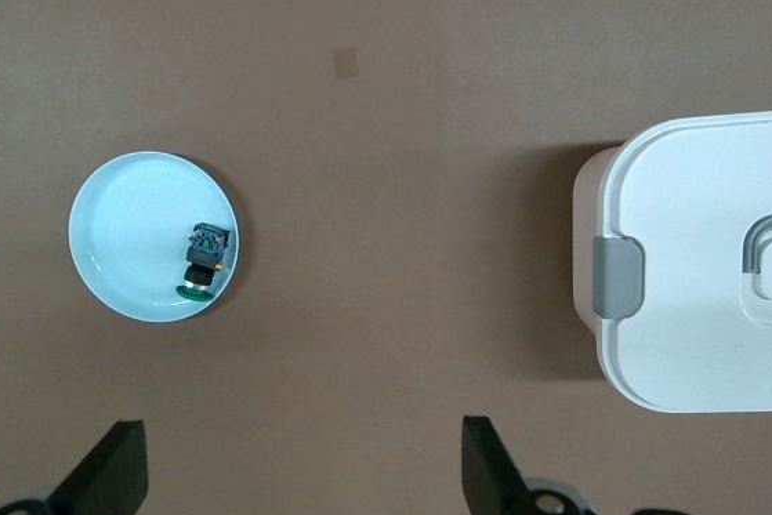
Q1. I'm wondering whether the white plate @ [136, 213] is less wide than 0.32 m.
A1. yes

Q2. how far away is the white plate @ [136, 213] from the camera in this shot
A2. 0.576 m

